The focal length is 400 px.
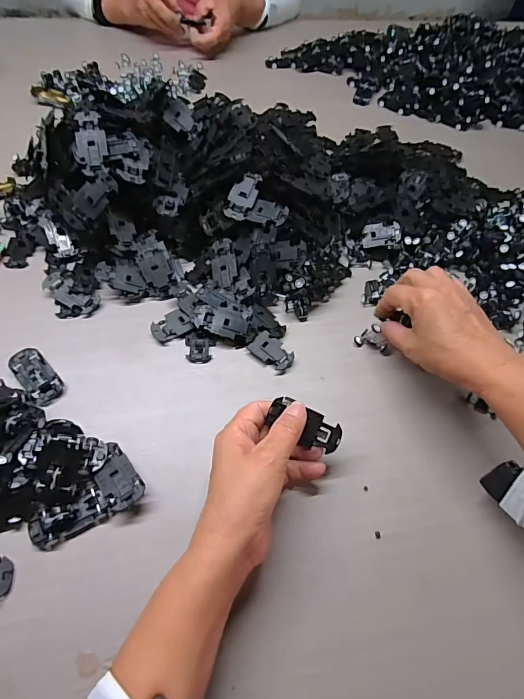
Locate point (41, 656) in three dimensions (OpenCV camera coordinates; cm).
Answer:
(-15.5, 21.5, 27.9)

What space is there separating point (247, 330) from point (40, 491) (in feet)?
0.763

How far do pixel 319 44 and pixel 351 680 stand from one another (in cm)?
96.1

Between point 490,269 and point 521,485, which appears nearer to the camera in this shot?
point 521,485

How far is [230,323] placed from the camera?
416mm

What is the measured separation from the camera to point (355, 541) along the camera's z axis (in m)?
0.331

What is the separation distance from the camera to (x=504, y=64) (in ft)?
2.400

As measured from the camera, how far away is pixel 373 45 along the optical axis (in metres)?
0.775

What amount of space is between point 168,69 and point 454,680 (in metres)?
0.931

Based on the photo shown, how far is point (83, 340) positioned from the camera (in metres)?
0.421

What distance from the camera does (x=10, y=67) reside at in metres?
0.727

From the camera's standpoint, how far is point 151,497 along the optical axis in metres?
0.341

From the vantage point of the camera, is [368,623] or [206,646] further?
[368,623]

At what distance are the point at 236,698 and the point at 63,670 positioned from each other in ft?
0.399

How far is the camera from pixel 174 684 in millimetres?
225

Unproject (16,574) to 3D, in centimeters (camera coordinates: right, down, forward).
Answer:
(-18.7, 17.1, 30.3)

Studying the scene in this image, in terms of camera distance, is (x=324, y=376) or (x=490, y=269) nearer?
(x=324, y=376)

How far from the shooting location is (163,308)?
1.453 ft

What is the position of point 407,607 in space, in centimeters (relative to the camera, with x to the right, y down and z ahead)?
(11.4, 20.2, 30.9)

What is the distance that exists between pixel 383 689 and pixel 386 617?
0.143ft

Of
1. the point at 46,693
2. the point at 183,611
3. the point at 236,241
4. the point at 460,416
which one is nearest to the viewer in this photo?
the point at 183,611

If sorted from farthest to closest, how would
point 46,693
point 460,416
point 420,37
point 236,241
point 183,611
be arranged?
point 420,37 > point 236,241 > point 460,416 > point 46,693 > point 183,611

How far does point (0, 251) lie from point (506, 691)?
623mm
